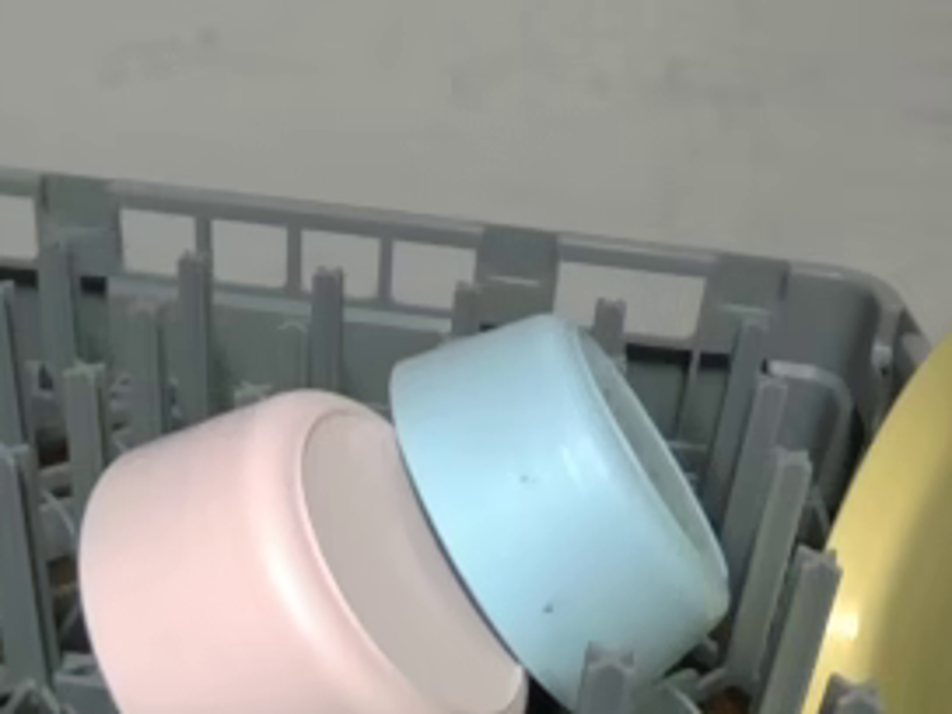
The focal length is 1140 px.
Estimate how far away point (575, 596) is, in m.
0.272
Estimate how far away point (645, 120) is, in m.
0.560
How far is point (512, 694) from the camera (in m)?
0.267
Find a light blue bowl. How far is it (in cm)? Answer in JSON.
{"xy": [558, 495], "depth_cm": 27.1}
